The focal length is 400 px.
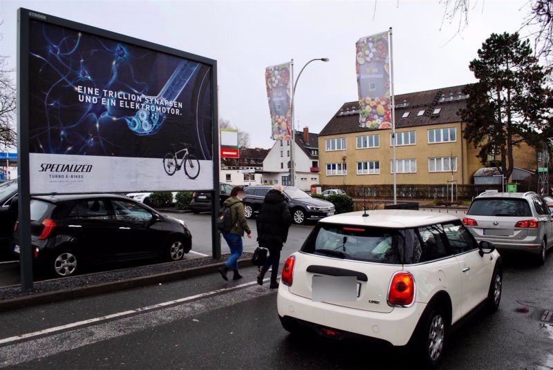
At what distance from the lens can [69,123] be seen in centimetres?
659

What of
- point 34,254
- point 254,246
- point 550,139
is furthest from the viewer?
point 550,139

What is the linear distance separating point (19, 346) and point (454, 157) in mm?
46466

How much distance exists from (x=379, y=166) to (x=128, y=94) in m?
46.0

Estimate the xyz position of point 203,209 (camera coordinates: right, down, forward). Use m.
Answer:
(-4.07, 1.37, 22.12)

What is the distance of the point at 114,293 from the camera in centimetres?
634

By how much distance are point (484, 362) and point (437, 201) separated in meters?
37.0

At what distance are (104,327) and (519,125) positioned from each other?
6.91 m

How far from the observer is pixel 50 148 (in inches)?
250

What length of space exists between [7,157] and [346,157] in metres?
38.7

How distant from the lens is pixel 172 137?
26.9 feet

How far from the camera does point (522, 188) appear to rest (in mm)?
37562

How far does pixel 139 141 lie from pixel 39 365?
4.64 m

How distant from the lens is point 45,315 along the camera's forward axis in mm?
5297

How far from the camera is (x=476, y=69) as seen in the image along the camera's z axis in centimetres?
3666

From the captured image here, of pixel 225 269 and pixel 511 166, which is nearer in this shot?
pixel 225 269

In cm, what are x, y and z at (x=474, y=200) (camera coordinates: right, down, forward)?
(478, 38, 957)

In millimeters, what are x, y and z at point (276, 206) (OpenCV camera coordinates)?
(-6, 360, 6566)

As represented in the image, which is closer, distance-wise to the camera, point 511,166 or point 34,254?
point 34,254

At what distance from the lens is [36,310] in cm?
550

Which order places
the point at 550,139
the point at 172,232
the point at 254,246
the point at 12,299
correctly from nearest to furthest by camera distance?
the point at 12,299, the point at 172,232, the point at 254,246, the point at 550,139

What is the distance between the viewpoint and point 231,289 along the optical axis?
21.8 ft

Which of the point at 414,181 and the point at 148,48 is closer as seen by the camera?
the point at 148,48
